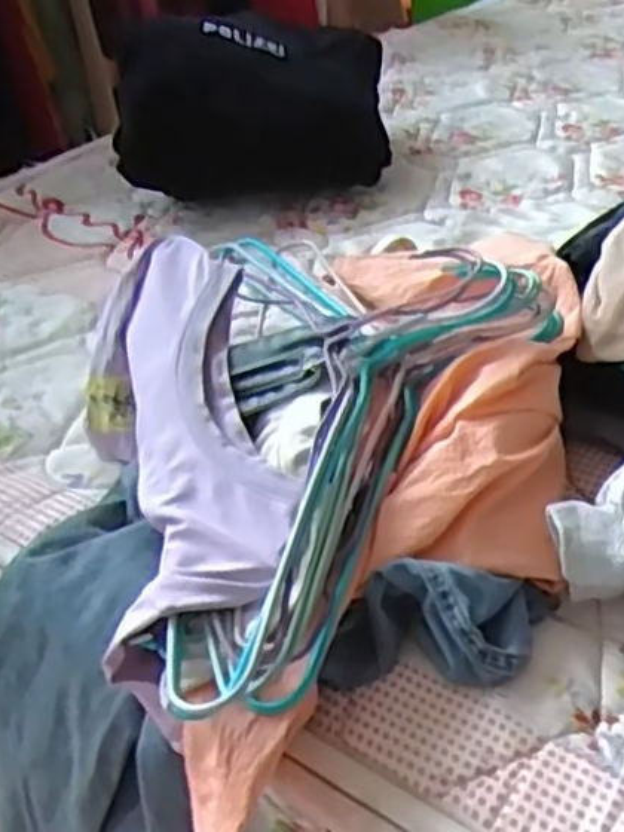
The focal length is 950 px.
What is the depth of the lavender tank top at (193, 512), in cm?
55.5
